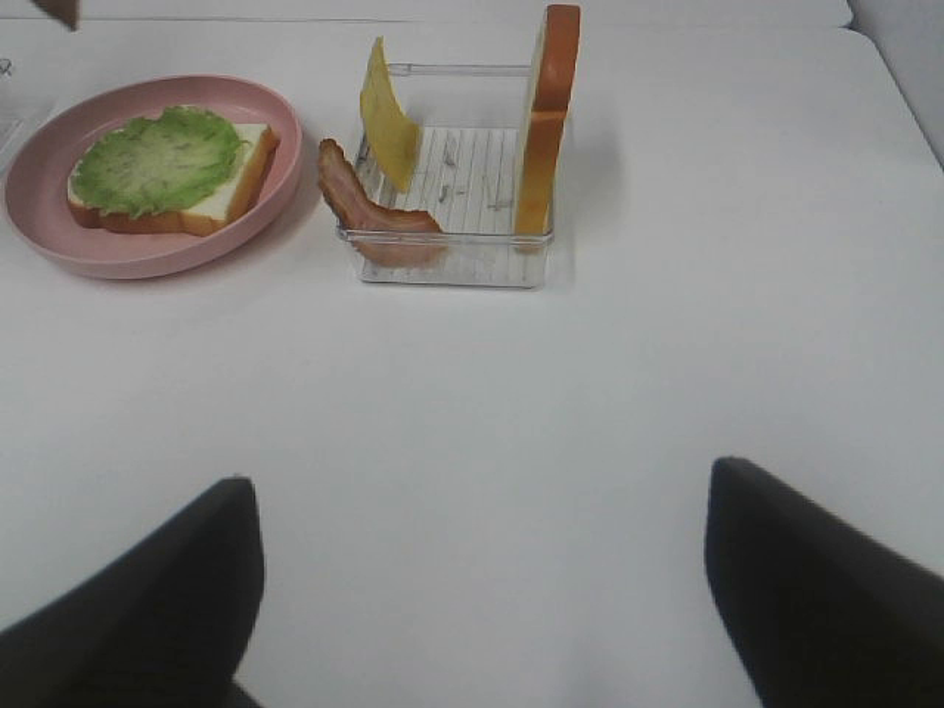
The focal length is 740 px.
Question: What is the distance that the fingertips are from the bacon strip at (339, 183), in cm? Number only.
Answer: 35.0

